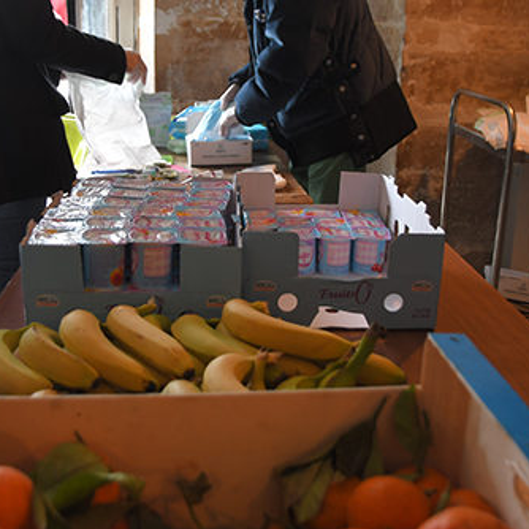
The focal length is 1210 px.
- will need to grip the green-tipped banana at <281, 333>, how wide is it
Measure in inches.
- Looks like 1.5 in.
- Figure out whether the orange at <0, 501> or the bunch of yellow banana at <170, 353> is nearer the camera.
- I'd say the orange.
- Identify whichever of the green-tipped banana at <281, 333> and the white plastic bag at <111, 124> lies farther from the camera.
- My answer is the white plastic bag.
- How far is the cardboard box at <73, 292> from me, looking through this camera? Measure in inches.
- It's 61.5 in away.
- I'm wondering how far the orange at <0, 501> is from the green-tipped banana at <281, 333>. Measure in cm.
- approx 48.4 cm
